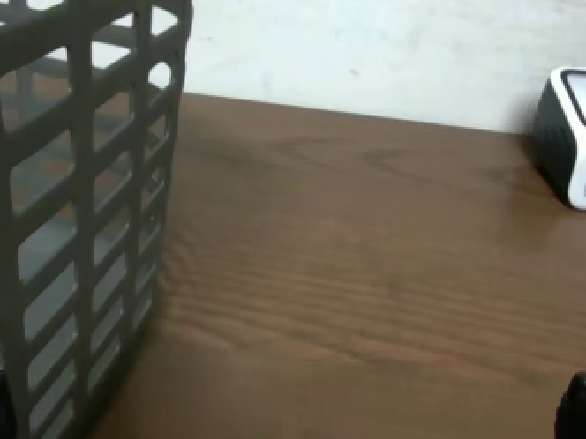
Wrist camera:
So how far away from us is pixel (565, 402) in this picture? Reply in plain English.
The depth is 9.6 cm.
What is the distance between the camera and pixel (269, 208)? Reply in plain English.
It's 44.5 cm away.
How far into the scene is pixel (318, 411), counting from the camera? Reply in plain English.
29.5 cm from the camera.
What's the range from the camera to pixel (521, 34)? Reply in plain English.
Estimated at 55.7 cm.
Depth reading at pixel (228, 293)? Reply in plain English.
Approximately 35.9 cm.
Can you measure pixel (228, 293) to pixel (521, 34)? Reply in plain English.
Roughly 40.1 cm.
